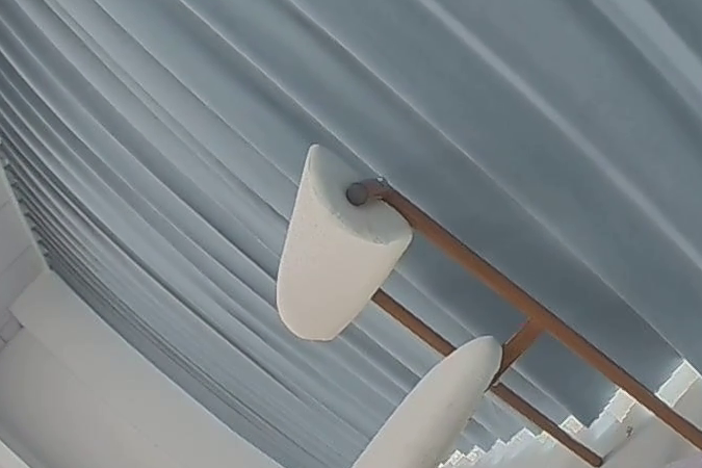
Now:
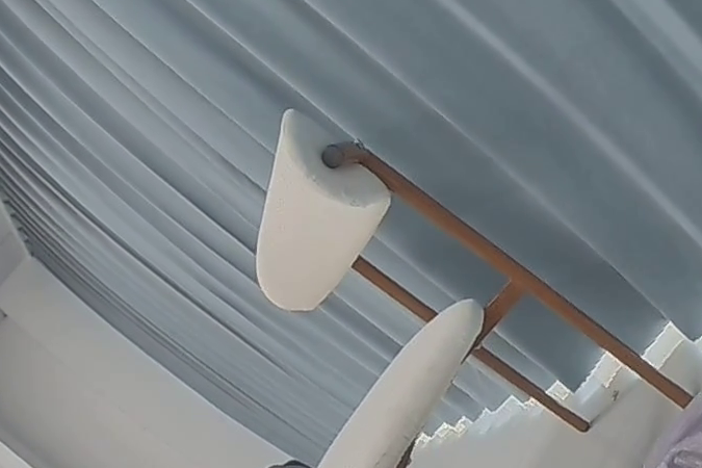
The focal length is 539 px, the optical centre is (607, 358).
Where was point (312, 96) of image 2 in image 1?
[336, 130]
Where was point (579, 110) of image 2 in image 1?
[601, 152]
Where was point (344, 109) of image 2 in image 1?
[368, 144]
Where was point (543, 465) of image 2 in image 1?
out of view
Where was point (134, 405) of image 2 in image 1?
[147, 422]
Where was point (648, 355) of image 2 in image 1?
[663, 392]
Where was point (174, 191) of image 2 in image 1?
[196, 216]
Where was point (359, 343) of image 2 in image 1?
[377, 373]
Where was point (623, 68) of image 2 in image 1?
[644, 110]
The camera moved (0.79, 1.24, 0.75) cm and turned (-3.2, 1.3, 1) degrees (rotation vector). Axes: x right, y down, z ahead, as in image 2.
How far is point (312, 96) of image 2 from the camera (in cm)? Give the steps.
In image 1: (336, 130)
Lens distortion: too large to triangulate
Depth by eye: about 84.7 cm
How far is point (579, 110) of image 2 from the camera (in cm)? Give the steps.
In image 1: (601, 152)
Lens distortion: too large to triangulate
Depth by eye: about 71.9 cm
